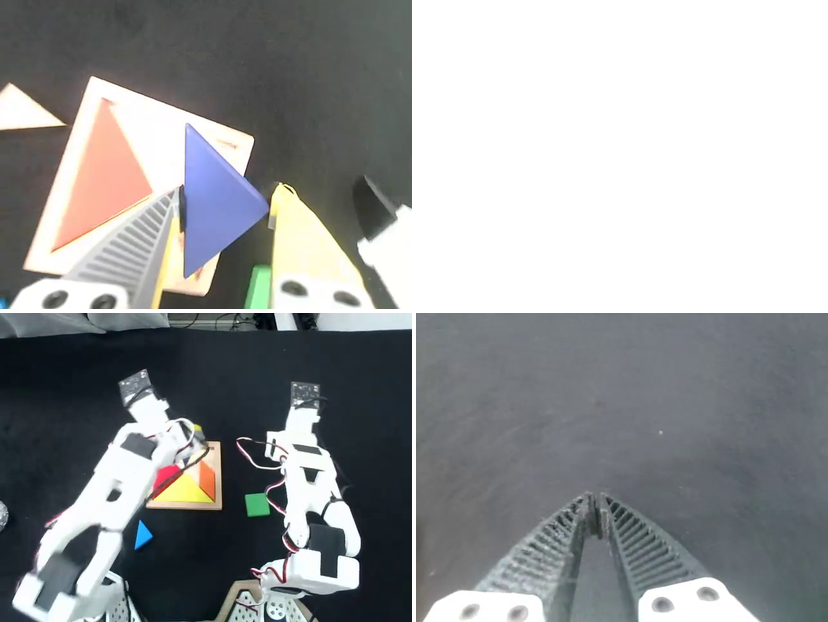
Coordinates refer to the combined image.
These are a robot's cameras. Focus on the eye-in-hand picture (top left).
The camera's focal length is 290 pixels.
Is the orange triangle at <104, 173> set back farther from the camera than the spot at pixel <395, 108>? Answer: No.
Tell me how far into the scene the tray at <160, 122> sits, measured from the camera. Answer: 20.5 cm.
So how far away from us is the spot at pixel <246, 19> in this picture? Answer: 22.9 cm.
